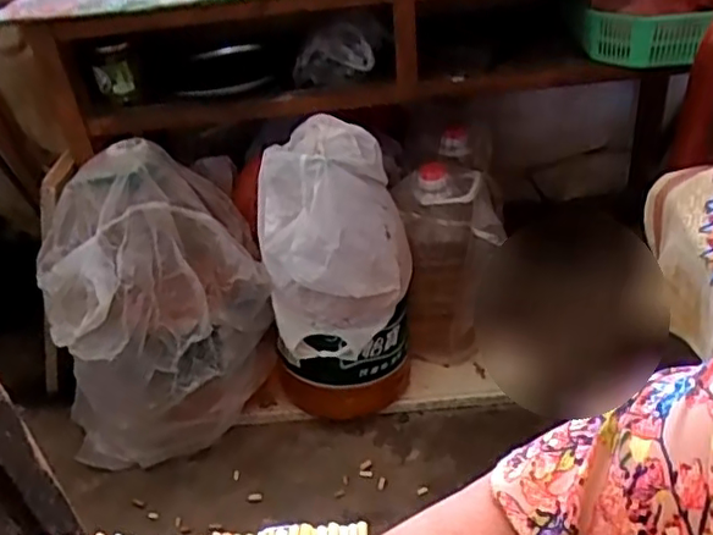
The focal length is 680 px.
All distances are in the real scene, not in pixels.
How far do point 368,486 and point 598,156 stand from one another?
1086 millimetres

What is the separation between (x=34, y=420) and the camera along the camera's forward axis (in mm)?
1193

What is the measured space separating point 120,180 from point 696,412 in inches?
31.90

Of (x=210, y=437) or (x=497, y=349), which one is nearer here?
(x=210, y=437)

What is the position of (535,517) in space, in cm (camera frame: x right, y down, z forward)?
(6.8, 9.6, 26.0)

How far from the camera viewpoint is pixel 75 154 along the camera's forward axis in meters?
1.085

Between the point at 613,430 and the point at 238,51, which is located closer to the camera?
the point at 613,430

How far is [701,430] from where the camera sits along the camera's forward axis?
0.230 meters

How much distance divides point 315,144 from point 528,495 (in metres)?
0.737

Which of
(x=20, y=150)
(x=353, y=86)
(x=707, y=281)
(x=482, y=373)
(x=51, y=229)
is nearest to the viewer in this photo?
(x=707, y=281)

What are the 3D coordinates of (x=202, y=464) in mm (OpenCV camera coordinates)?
(-252, 321, 1105)

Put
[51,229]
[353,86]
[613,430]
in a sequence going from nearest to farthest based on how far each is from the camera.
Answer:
1. [613,430]
2. [51,229]
3. [353,86]

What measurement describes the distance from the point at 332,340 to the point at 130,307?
294 mm

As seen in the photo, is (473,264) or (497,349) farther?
(497,349)

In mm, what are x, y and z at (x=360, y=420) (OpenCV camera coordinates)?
(7, 258, 1140)

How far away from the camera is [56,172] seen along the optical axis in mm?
1048

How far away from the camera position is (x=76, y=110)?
3.369 feet

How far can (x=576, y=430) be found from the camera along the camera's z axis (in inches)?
10.99

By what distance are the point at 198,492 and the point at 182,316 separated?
0.293 metres

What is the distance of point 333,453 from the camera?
1102 millimetres

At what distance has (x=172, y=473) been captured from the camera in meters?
1.095

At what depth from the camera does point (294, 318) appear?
1008mm

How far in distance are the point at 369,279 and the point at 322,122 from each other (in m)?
0.230
